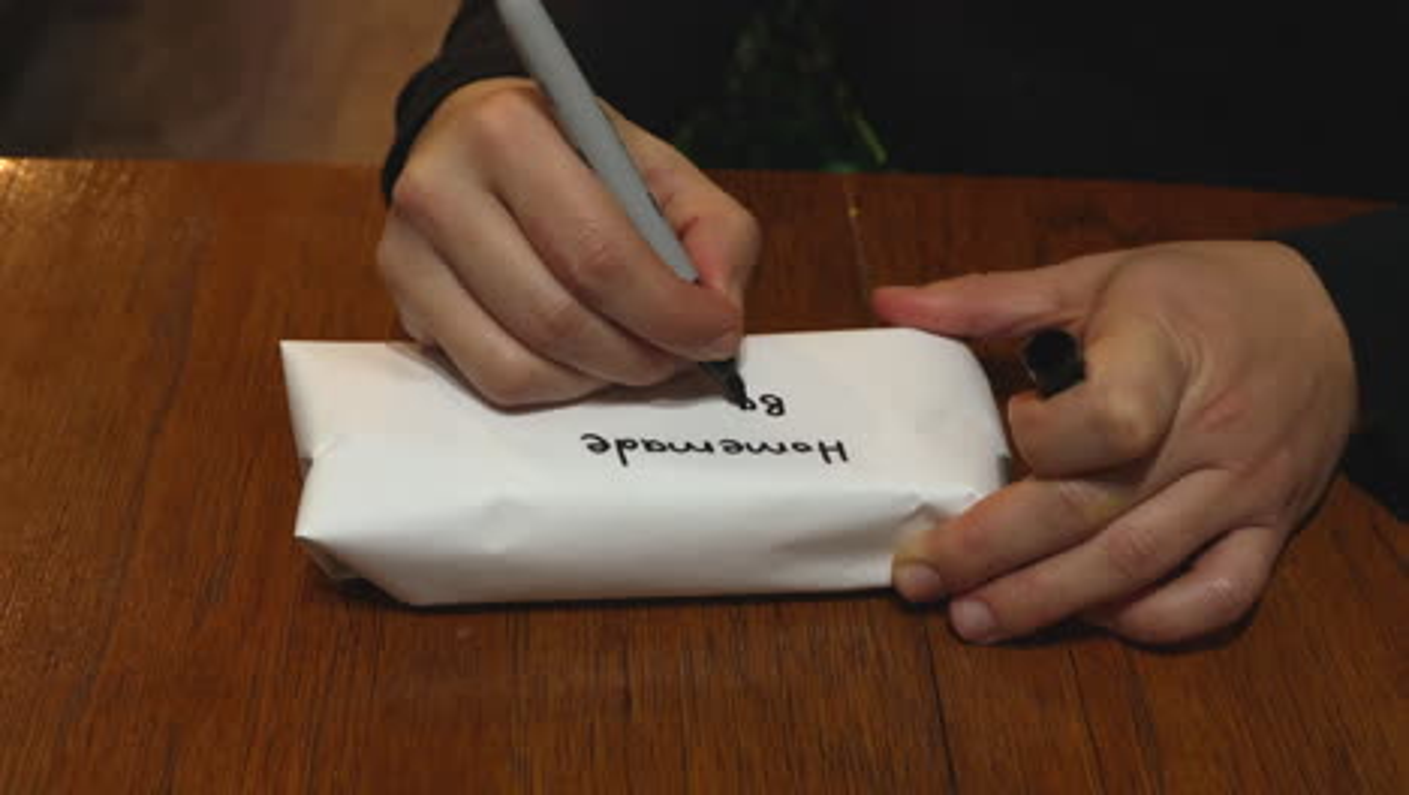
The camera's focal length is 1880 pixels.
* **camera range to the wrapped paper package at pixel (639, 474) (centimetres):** 48.8
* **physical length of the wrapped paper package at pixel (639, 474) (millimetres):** 185
